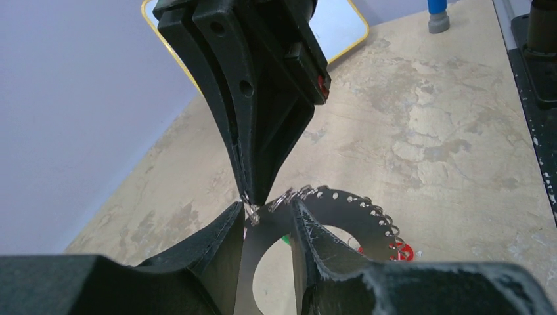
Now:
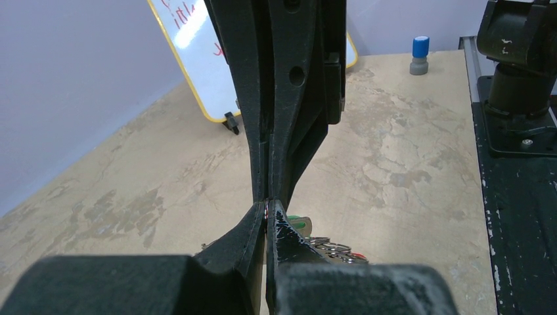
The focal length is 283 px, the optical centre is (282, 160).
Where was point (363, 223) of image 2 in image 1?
[401, 208]
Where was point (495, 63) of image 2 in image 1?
[529, 0]
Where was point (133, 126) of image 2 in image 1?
[161, 144]
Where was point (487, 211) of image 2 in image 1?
[545, 174]
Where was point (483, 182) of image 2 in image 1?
[535, 141]
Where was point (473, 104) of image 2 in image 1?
[510, 51]
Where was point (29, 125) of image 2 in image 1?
[71, 163]
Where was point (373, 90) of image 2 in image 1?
[391, 60]
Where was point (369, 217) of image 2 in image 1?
[407, 200]
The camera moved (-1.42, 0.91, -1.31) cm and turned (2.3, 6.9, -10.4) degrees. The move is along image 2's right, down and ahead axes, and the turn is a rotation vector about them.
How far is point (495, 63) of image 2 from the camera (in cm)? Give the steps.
Match in image 1: (529, 0)
Lens distortion: small
Without the rotation = (529, 0) rotated by (-2.3, -6.9, 10.4) degrees = (491, 67)
Parallax in x = 491 − 495 = -4 px, too small to triangulate
Estimated depth ≈ 50.2 cm
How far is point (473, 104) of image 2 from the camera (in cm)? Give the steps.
Match in image 1: (510, 51)
Lens distortion: small
Without the rotation = (510, 51) rotated by (-2.3, -6.9, 10.4) degrees = (469, 108)
Parallax in x = 469 − 473 = -4 px, too small to triangulate
Estimated depth ≈ 42.5 cm
